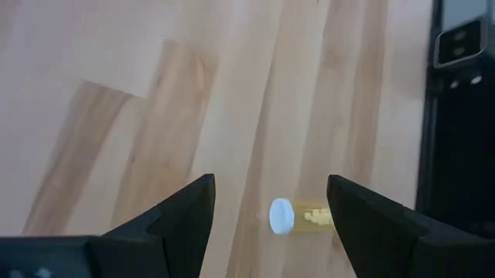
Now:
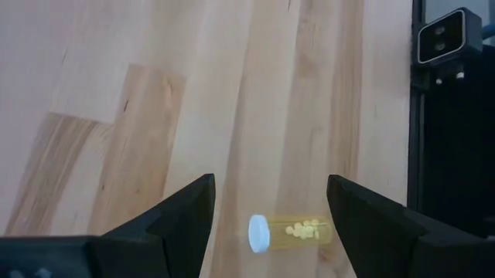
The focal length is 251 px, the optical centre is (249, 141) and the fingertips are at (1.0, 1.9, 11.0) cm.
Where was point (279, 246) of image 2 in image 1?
[299, 229]
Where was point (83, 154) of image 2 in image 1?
[116, 125]
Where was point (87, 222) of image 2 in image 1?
[116, 195]
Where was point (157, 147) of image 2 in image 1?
[187, 125]
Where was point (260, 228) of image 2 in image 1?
[284, 210]
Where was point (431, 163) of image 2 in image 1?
[440, 163]
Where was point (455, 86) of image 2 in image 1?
[470, 90]
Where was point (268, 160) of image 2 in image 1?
[292, 148]
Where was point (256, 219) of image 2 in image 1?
[279, 202]
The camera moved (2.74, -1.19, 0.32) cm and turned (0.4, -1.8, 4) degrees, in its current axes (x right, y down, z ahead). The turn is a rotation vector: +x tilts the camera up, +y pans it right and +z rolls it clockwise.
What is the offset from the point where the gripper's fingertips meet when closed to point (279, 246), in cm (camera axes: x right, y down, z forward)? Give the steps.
Match in image 1: (299, 229)
Lens distortion: small
Without the rotation = (299, 229) rotated by (-0.4, 1.8, -4) degrees = (314, 228)
Parallax in x = 314 − 279 = 35 px
Pixels from centre = 314 − 249 = 65 px
Depth = (focal length × move right − pixels from centre × move ahead) / parallax = (251 × 2.74 − 65 × 0.32) / 35 = (687.74 − 20.8) / 35 = 666.94 / 35 = 19.1 cm
Right of the camera = (x − centre x) × depth / focal length = (279 − 249) × 19.1 / 251 = 2.3 cm
Down from the camera = (y − centre y) × depth / focal length = (246 − 141) × 19.1 / 251 = 8.0 cm
Offset = (right, down, depth) − fingertips = (2.3, 8.0, 19.1) − (1.0, 1.9, 11.0) = (1.3, 6.1, 8.1) cm
Between the fingers? no
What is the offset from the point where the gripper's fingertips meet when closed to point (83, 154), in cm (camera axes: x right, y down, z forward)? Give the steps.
Match in image 1: (116, 125)
Lens distortion: small
Without the rotation = (116, 125) rotated by (-0.4, 1.8, -4) degrees = (125, 136)
Parallax in x = 125 − 83 = 42 px
Pixels from centre = 125 − 249 = -124 px
Depth = (focal length × move right − pixels from centre × move ahead) / parallax = (251 × 2.74 − (-124) × 0.32) / 42 = (687.74 − (-39.68)) / 42 = 727.42 / 42 = 17.3 cm
Right of the camera ≈ -11.6 cm
Down from the camera ≈ 0.9 cm
Offset = (right, down, depth) − fingertips = (-11.6, 0.9, 17.3) − (1.0, 1.9, 11.0) = (-12.6, -1.0, 6.3) cm
Between the fingers? no
